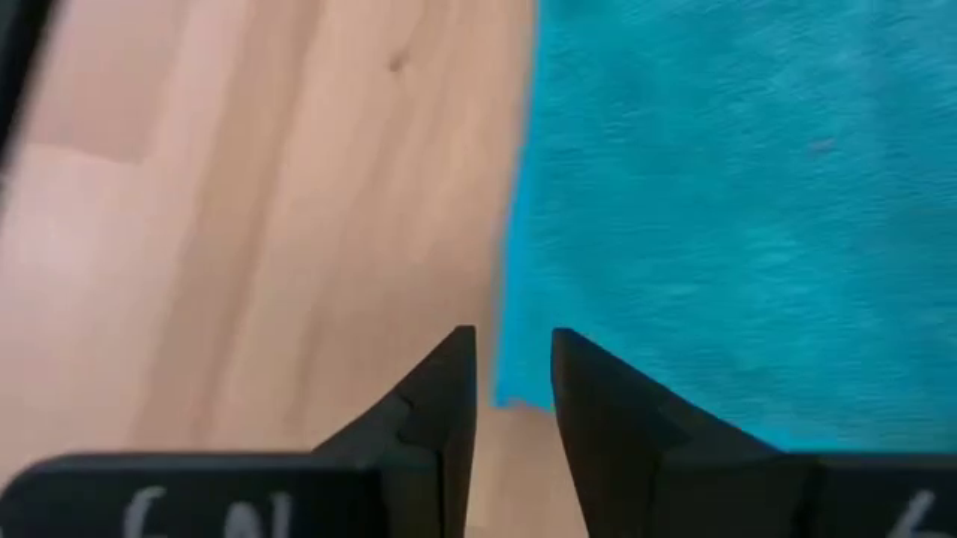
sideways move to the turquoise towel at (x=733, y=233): right by 6.9 cm
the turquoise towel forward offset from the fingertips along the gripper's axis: 4.9 cm
